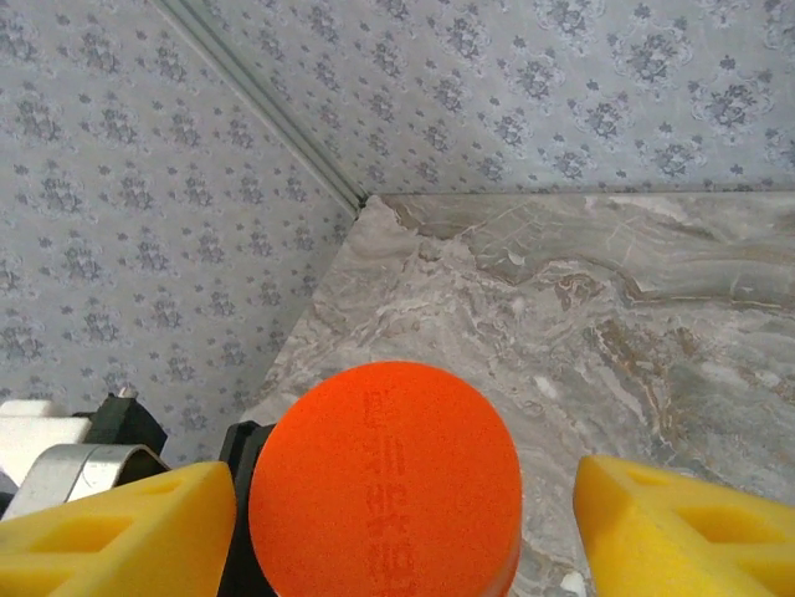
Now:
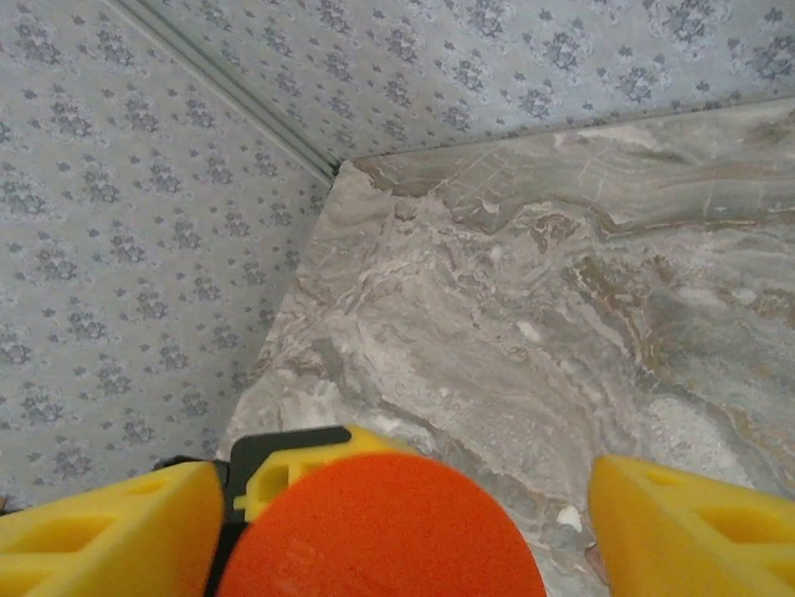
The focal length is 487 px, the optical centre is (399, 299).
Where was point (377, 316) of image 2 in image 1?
[391, 352]
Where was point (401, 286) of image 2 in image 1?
[419, 326]
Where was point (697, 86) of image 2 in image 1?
[731, 168]
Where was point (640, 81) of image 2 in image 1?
[676, 157]
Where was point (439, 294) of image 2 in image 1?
[456, 338]
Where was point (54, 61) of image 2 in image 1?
[112, 70]
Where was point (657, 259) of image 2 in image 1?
[681, 331]
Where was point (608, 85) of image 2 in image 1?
[644, 156]
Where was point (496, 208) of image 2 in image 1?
[521, 260]
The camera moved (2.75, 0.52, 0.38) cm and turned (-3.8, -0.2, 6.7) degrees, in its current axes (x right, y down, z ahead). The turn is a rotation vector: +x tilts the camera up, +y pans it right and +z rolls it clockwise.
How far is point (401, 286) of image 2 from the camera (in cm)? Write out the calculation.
In image 1: (419, 326)
Lens distortion: small
With the camera's turn undone = (419, 326) rotated by (3.8, 0.2, -6.7) degrees = (422, 291)
Disparity in x = 422 - 401 = 21 px
Pixels from centre = 422 - 399 = 23 px
Depth = (focal length * move right - pixels from centre * move ahead) / disparity = (487 * 2.75 - 23 * 0.38) / 21 = (1339.25 - 8.74) / 21 = 1330.51 / 21 = 63.4 cm
